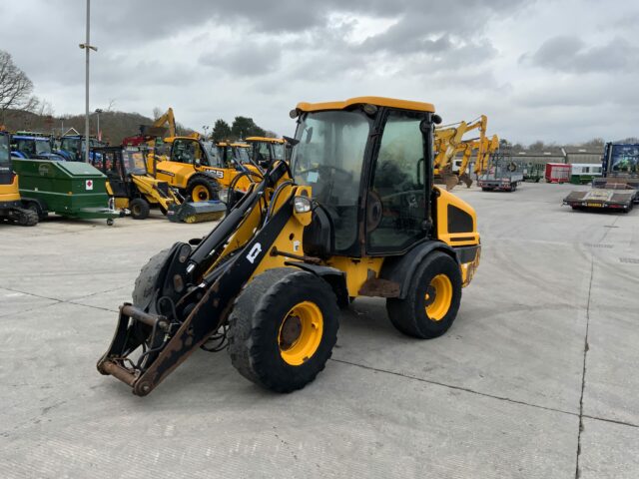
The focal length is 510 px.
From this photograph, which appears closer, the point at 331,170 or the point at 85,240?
the point at 331,170

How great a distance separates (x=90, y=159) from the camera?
63.3ft

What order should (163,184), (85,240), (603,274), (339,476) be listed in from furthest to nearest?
(163,184) → (85,240) → (603,274) → (339,476)

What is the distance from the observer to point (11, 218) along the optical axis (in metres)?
12.1

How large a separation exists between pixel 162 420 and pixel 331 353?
1.46 m

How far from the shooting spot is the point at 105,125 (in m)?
63.5

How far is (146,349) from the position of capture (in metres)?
3.68

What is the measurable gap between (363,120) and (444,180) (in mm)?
1487

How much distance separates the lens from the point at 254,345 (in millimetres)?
3314

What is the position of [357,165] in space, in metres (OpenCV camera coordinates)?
(0.33, -0.64, 4.38)

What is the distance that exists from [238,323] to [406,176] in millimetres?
2238

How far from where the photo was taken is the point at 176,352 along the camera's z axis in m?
3.35

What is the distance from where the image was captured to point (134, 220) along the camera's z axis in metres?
14.5

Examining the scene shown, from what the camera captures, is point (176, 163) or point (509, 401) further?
point (176, 163)

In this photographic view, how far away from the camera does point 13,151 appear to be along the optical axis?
22.7 metres

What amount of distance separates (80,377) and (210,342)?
107cm

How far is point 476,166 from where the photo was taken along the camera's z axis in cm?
3269

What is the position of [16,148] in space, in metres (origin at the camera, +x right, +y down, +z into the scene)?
(-14.08, -4.24, 23.69)

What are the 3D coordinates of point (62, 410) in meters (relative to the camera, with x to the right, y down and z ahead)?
(-1.71, 1.14, 3.39)

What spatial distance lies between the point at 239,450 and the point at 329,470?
0.55 meters

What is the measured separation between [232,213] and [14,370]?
6.90 feet

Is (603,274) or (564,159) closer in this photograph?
(603,274)

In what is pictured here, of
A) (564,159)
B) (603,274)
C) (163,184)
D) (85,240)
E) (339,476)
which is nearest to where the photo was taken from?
(339,476)
